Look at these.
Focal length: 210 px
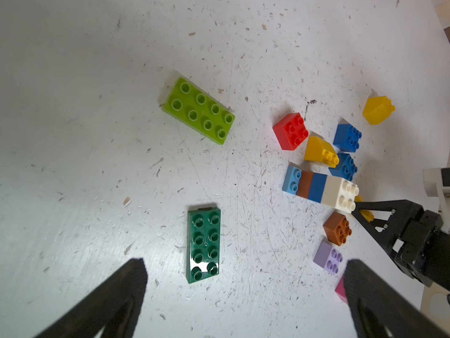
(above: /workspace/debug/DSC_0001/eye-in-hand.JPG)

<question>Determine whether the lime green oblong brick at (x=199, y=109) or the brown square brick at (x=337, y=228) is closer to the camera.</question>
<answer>The lime green oblong brick.</answer>
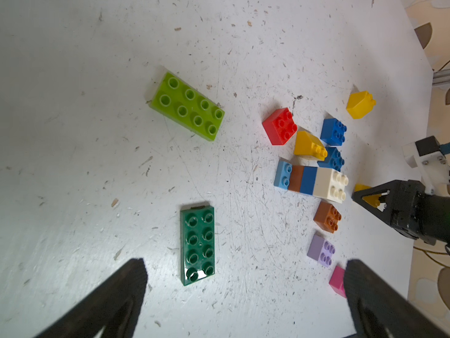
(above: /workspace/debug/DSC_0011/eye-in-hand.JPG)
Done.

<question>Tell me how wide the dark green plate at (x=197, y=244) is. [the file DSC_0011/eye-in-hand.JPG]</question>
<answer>3.4 cm.</answer>
